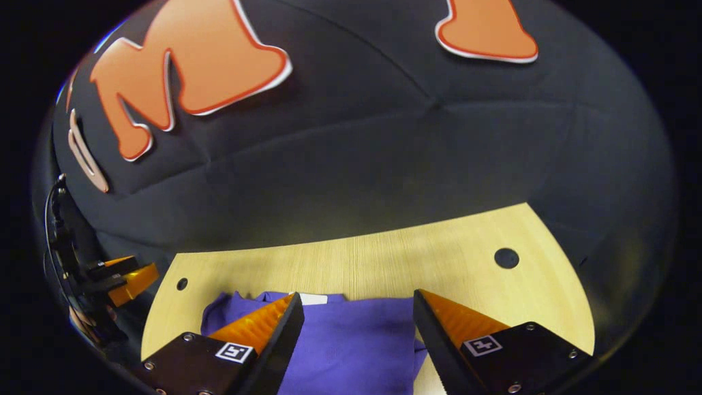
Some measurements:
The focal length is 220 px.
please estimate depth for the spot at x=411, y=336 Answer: Depth: 25.5 cm.
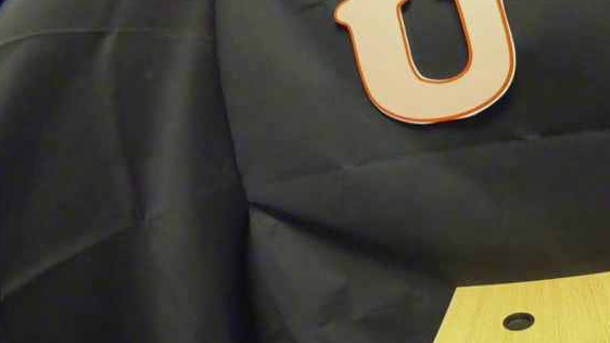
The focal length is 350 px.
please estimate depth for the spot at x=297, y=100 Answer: Depth: 73.6 cm.
